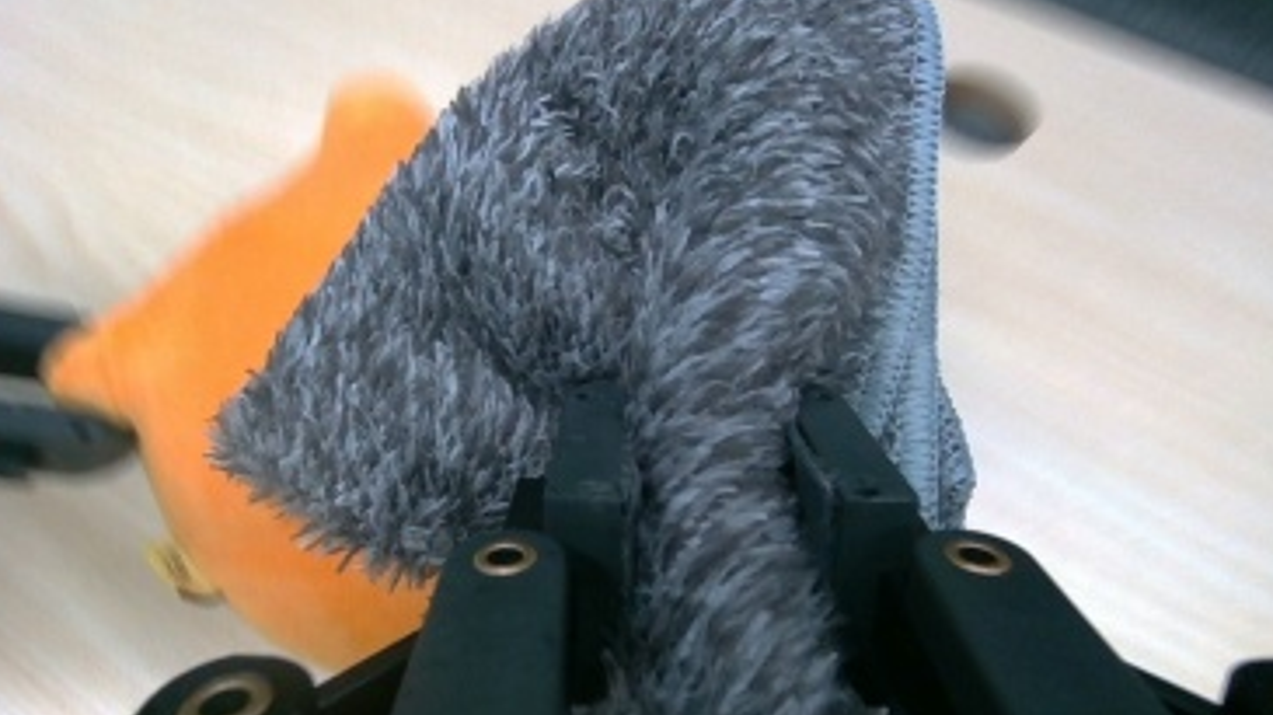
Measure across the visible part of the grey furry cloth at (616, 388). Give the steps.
Actual size ≈ 10.8 cm
Edges: (245, 388), (939, 388)
Size in the image = 939 − 245 = 694 px
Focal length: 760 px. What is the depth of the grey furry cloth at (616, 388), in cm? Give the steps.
Depth = focal length × actual size ÷ size in the image = 760 × 10.8 ÷ 694 = 11.8 cm
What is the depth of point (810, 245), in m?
0.10
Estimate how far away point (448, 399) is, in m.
0.11
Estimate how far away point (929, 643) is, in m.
0.07
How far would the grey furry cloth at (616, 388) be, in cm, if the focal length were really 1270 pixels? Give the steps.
Depth = focal length × actual size ÷ size in the image = 1270 × 10.8 ÷ 694 = 19.8 cm
